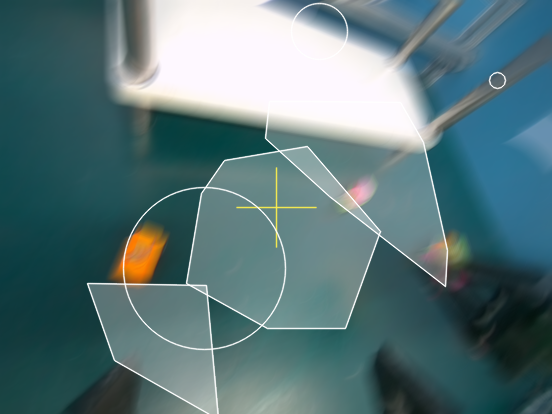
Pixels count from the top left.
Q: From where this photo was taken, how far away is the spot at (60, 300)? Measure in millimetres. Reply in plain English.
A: The camera is 171 millimeters from the spot at (60, 300).
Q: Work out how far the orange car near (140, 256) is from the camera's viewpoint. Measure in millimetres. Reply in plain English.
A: Its depth is about 188 millimeters.
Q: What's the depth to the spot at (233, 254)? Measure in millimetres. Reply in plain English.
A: Close to 259 millimeters.
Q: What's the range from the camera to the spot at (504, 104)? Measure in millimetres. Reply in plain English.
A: Its depth is about 604 millimeters.
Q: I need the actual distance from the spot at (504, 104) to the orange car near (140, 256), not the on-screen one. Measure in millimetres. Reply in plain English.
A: approx 796 millimeters
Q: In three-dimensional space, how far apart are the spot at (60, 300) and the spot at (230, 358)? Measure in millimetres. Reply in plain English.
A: Somewhere around 158 millimeters.
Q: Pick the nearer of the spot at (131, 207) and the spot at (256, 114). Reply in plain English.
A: The spot at (131, 207) is closest.
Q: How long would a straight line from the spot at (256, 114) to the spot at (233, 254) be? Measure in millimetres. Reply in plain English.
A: It comes to 154 millimeters.
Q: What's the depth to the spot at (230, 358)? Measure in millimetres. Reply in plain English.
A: The camera is 216 millimeters from the spot at (230, 358).
